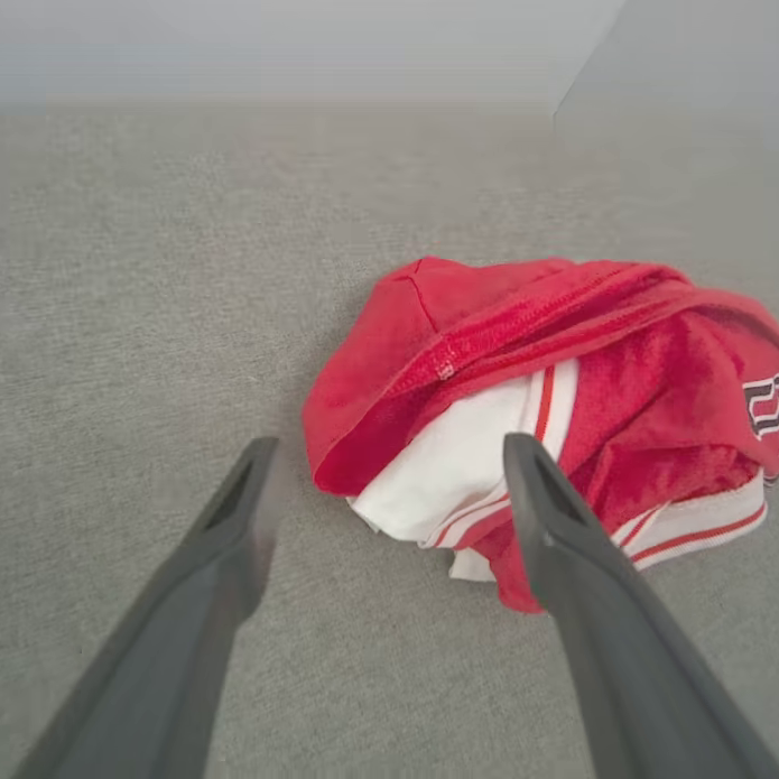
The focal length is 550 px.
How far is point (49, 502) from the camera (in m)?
0.206
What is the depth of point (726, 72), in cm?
85.3
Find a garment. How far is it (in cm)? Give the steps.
Position in the image: (601, 356)
Endpoints: (369, 299), (755, 526)
Span in the image = √((755 - 369)² + (526 - 299)²) = 448 px
True span ≈ 17.7 cm
Depth = focal length · true span / span in the image = 550 · 17.7 / 448 = 21.7 cm
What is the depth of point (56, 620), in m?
0.192
